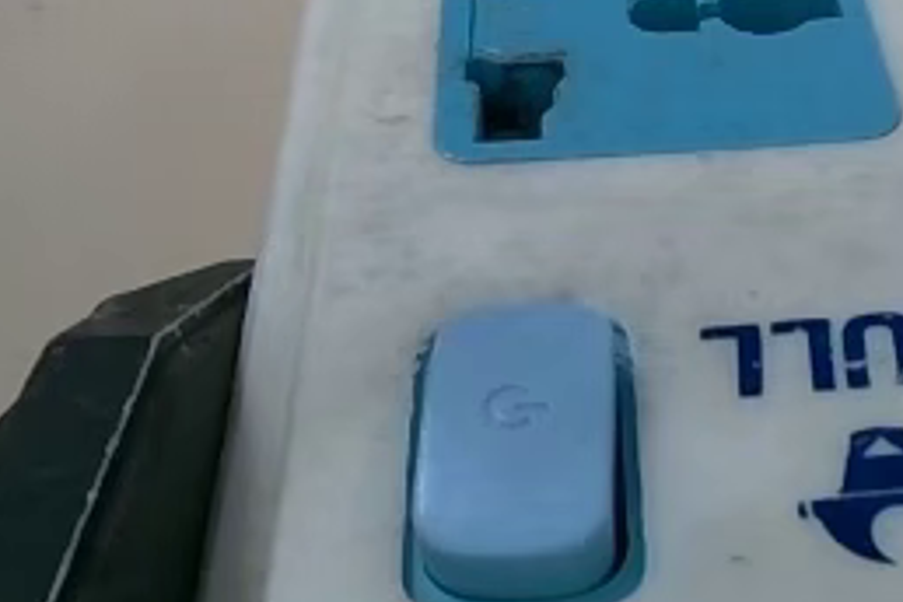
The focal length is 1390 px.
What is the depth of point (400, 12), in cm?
10.3
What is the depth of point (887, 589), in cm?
6.8
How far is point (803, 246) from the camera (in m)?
0.08
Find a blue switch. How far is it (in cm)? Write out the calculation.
Pixel: (519, 512)
Edges: (414, 456), (628, 456)
Size in pixels = 628 − 414 = 214 px
Actual size ≈ 1.1 cm
Distance = focal length × actual size / size in pixels = 1390 × 1.1 / 214 = 7.1 cm
